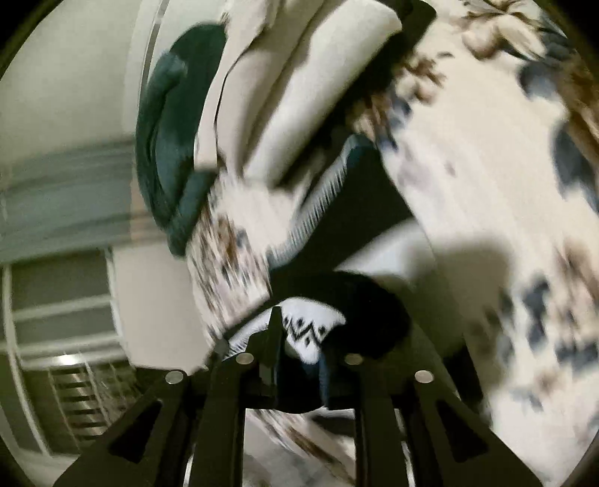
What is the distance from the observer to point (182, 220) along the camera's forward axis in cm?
70.6

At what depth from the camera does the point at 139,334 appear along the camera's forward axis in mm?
1022

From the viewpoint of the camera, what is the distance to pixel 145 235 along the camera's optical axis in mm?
1148

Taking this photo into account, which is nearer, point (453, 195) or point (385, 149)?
point (453, 195)

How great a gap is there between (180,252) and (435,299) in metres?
1.044

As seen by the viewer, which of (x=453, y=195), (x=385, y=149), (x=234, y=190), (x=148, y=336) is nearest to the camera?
(x=453, y=195)

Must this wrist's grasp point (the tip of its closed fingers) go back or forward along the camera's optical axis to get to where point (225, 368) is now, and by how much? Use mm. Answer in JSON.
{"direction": "back", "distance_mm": 62}

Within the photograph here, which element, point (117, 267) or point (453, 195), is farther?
point (117, 267)

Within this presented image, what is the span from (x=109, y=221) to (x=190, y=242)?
0.752m

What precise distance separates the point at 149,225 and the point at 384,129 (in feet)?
4.657

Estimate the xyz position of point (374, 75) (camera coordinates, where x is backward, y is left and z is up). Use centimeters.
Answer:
(-13.9, -6.4, 14.6)

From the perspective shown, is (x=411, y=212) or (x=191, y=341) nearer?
(x=411, y=212)

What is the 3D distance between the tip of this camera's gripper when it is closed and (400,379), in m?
0.075

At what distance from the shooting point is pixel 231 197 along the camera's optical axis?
41.5cm

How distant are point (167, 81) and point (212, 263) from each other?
586 millimetres

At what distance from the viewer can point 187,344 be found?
113.1 centimetres

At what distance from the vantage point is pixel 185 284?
1.268m

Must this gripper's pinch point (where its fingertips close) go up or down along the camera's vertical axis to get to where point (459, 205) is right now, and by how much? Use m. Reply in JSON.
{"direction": "up", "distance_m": 0.066}

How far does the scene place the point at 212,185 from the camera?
0.514 metres

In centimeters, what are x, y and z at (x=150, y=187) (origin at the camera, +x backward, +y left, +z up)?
(-69.3, 54.0, 24.2)

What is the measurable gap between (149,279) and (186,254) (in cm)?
43.6

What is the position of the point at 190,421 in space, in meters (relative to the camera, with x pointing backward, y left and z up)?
(-0.050, 0.033, -0.052)

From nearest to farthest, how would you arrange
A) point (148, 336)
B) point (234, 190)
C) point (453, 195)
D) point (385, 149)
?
point (453, 195), point (385, 149), point (234, 190), point (148, 336)

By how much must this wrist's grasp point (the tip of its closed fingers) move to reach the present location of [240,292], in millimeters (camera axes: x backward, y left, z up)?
(-311, 113, -41)

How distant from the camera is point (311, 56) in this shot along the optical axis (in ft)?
0.422

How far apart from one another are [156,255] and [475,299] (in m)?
1.506

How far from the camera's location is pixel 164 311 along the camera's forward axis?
114.6cm
